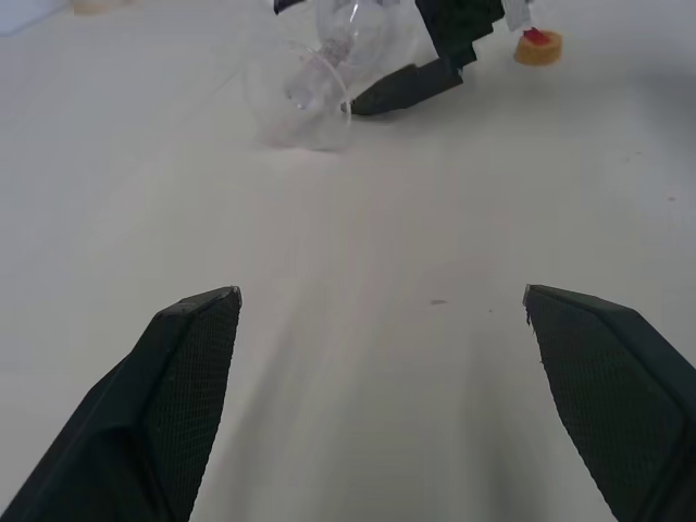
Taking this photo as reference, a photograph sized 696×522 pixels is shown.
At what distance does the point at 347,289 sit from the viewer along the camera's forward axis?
0.645 ft

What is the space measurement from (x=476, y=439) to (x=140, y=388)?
11.5cm

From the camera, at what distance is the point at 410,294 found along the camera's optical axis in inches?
7.45

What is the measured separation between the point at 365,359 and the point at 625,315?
11.0 centimetres

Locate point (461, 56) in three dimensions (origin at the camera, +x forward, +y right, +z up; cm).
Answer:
(25.6, 6.9, 12.5)

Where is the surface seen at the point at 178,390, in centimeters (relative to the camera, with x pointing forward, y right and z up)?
(6.8, -2.7, -2.1)

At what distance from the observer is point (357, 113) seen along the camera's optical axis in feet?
0.953

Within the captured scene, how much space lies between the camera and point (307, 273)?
0.675ft

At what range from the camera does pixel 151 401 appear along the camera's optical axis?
0.061m

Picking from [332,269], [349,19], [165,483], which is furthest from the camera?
[349,19]

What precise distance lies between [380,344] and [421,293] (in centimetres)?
3.0

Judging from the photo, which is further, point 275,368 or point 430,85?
point 430,85

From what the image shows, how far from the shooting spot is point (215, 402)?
0.278ft

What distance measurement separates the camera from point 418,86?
262 mm

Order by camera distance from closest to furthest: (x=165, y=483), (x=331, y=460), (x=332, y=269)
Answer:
(x=165, y=483) → (x=331, y=460) → (x=332, y=269)

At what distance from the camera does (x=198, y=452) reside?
75mm

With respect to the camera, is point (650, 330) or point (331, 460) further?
point (331, 460)

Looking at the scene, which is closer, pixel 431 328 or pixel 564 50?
pixel 431 328

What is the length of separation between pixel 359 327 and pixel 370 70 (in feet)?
0.707

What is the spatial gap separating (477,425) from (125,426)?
11.9 centimetres

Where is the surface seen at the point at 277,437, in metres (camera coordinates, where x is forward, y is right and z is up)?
(0.156, -0.025, -0.064)

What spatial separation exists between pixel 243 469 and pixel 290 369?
41 mm

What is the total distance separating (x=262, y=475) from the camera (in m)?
0.147
